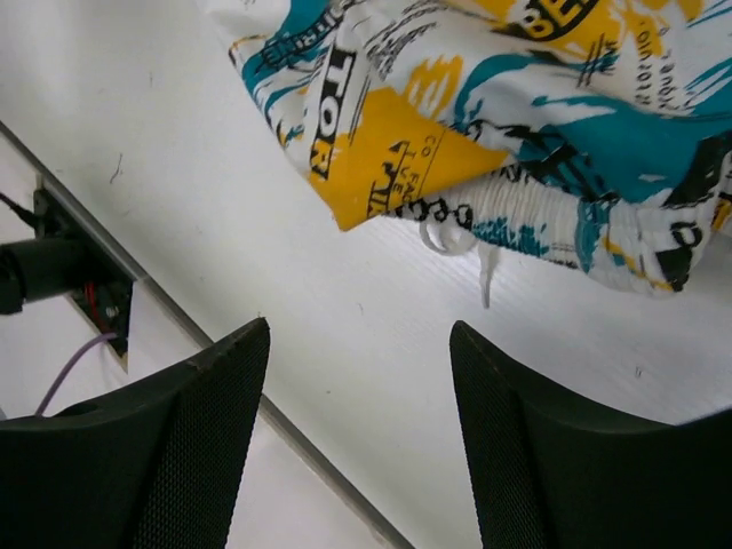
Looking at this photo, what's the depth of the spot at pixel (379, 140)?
149 mm.

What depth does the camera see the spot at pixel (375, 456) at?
297 mm.

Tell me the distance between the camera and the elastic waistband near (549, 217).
140 mm.

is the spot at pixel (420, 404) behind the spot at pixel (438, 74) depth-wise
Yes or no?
Yes.

